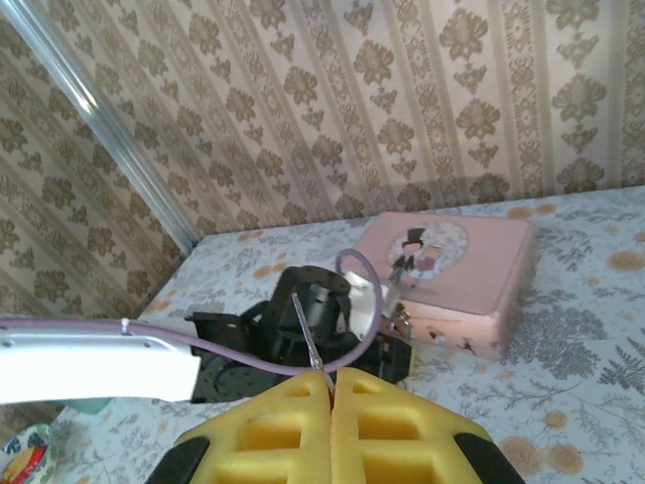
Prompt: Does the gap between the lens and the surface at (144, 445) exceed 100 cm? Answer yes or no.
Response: no

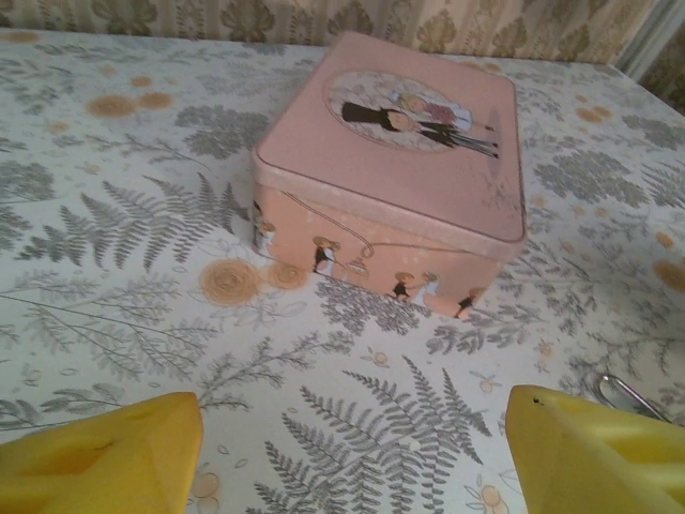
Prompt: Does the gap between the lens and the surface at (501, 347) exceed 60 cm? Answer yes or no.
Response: no

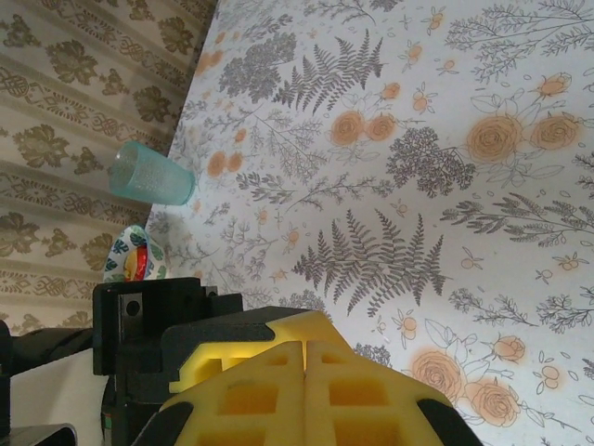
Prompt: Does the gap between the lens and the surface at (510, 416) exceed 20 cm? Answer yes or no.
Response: yes

